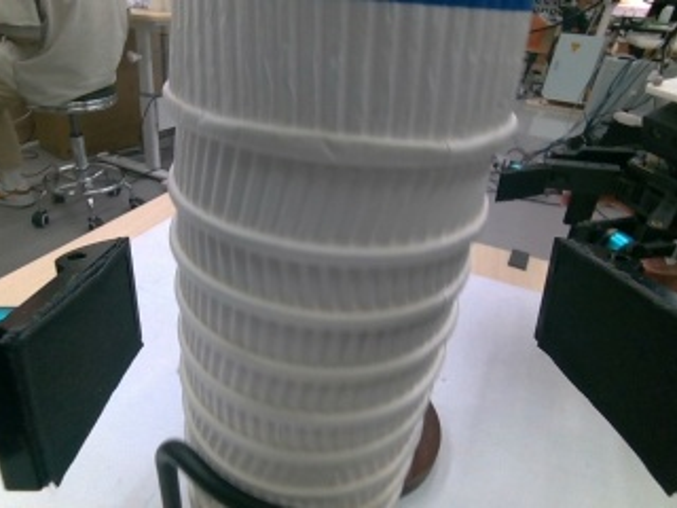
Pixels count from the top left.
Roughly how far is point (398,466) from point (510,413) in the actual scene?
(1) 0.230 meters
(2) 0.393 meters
1
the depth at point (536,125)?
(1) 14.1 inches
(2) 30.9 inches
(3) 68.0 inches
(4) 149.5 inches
4
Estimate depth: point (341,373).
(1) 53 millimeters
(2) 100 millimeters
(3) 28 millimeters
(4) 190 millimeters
2
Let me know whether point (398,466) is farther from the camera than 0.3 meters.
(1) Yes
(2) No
2
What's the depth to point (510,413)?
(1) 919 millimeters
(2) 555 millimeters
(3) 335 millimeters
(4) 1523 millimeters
3
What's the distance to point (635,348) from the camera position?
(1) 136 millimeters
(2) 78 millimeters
2
